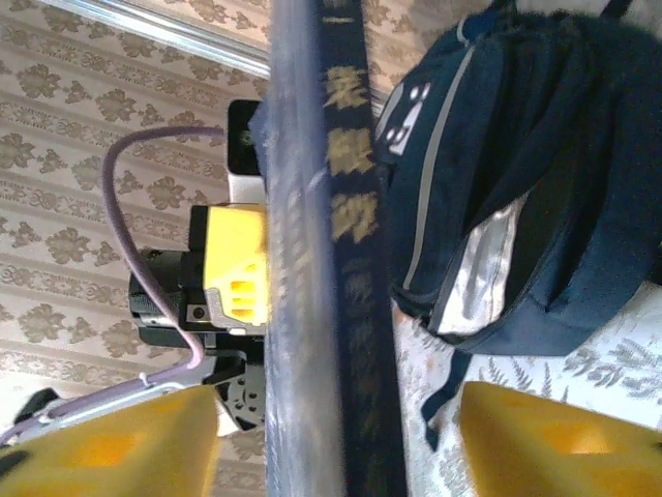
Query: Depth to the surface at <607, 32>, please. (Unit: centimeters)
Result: approx. 31cm
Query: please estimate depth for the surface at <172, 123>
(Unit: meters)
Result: approx. 0.80m
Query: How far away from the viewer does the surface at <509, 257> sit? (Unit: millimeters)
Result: approx. 294mm
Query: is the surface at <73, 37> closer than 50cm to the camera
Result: no
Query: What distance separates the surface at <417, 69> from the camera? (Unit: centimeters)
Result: approx. 56cm
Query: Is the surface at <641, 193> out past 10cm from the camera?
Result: yes
